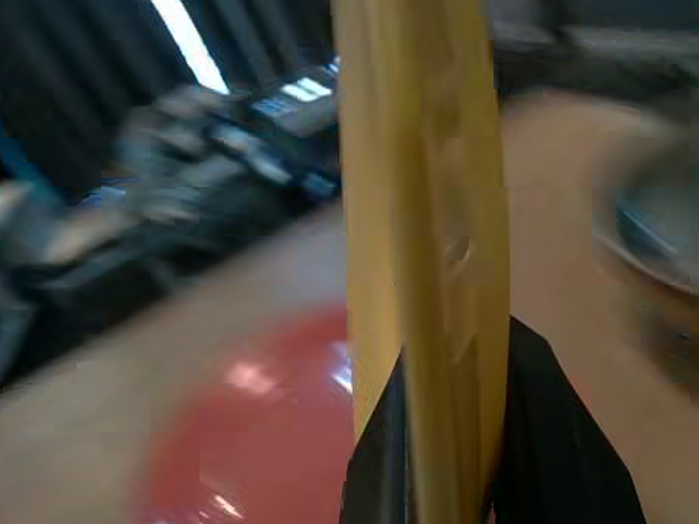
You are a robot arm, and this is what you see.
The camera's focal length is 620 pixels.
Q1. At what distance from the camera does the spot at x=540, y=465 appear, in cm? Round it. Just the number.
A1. 7

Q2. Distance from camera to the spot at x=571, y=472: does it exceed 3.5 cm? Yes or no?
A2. yes

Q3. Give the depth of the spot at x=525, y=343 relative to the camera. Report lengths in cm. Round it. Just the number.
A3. 8

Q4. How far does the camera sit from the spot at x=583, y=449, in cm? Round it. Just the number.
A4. 7

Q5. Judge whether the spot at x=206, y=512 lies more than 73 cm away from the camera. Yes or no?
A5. no

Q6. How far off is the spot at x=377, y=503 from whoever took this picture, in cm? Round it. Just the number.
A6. 7

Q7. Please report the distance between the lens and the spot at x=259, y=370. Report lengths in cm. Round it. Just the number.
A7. 39

